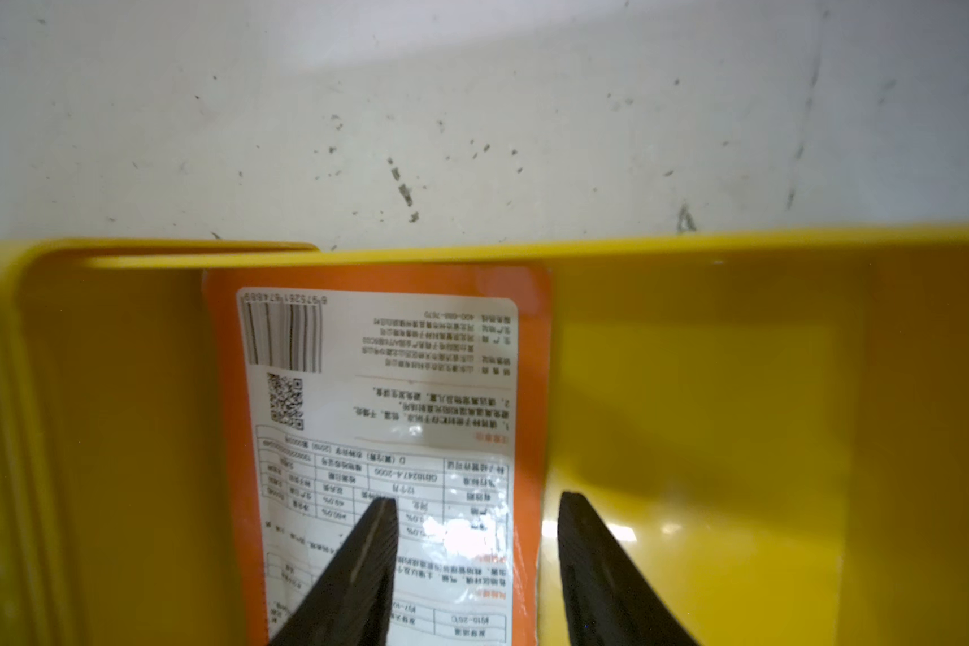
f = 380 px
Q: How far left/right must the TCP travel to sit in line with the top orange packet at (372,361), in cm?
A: 3.1 cm left
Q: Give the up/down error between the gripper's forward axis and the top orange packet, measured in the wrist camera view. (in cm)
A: 2.2 cm up
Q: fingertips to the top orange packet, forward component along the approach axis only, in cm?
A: 3.2 cm
